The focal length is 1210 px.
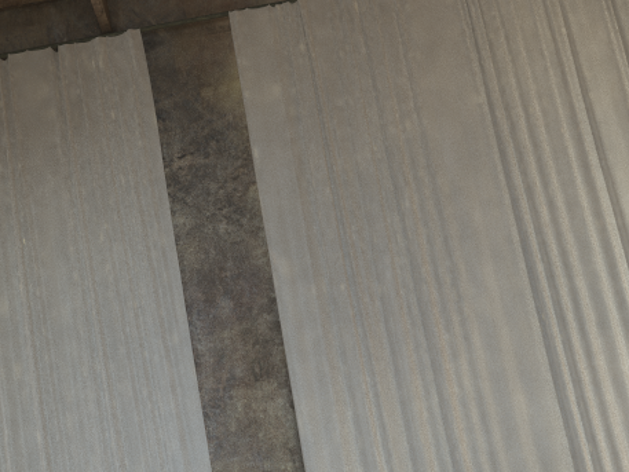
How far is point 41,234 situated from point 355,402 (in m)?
3.74

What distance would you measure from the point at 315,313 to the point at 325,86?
2579 mm

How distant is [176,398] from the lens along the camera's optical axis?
11.9 meters

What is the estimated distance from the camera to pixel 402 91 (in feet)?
43.2

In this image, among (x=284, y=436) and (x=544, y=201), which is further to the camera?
(x=544, y=201)

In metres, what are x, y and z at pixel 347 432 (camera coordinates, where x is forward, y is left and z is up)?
(11.73, -0.32, -1.93)

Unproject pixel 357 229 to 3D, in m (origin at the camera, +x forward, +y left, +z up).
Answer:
(12.54, -0.43, 0.06)

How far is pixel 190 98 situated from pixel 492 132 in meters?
3.26

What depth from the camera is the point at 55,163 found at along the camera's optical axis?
42.6 ft

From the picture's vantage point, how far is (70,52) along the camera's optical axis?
1349 cm

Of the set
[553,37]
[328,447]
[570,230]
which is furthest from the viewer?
[553,37]

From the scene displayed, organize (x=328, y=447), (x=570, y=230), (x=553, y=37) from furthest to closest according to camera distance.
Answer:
(x=553, y=37) > (x=570, y=230) > (x=328, y=447)

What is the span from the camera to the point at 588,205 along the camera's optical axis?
1260cm

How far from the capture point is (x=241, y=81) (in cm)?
1327

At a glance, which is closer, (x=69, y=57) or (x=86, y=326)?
(x=86, y=326)

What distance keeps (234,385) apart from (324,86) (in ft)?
11.2

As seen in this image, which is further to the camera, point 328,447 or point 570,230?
point 570,230

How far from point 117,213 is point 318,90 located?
2.51m

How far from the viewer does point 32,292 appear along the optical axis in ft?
40.8

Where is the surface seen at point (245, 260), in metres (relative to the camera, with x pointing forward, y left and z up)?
(12.62, 0.72, -0.27)

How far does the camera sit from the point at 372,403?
11.8 meters

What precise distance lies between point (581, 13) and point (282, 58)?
10.6 ft

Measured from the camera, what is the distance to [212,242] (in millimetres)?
12721
